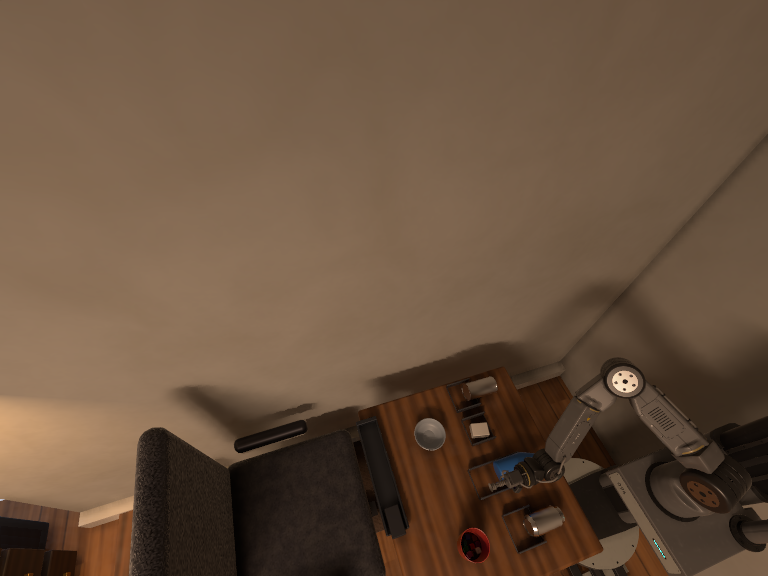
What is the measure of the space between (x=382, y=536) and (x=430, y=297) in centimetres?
133.3

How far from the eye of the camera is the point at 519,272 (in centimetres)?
127.1

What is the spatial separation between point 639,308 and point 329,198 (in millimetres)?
1538

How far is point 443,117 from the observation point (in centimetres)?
71.0

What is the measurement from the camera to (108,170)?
1.959 feet

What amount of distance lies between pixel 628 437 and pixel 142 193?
2268 mm

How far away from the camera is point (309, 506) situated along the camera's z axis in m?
1.41

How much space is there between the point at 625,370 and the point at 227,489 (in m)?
1.38

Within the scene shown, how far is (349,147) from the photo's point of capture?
2.290ft

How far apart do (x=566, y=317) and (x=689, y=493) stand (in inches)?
33.21

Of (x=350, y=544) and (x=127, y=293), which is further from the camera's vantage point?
(x=350, y=544)

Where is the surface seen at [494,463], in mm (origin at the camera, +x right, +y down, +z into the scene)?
(372, 591, 1261)

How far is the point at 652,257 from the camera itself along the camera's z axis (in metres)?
1.51

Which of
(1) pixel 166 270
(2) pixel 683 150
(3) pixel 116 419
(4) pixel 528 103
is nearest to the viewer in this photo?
(4) pixel 528 103

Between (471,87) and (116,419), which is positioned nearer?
(471,87)

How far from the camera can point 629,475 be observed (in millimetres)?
1153

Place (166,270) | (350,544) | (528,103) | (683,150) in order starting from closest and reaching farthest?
(528,103) < (166,270) < (683,150) < (350,544)

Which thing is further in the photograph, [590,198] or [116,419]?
[116,419]

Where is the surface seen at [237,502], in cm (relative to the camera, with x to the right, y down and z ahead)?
(-55.5, 81.2, 141.7)

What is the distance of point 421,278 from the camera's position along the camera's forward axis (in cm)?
111.5

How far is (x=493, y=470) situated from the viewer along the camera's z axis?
4.227 feet

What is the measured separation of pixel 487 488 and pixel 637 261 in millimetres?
1053

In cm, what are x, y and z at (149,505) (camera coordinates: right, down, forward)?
(-55.9, 51.8, 89.2)
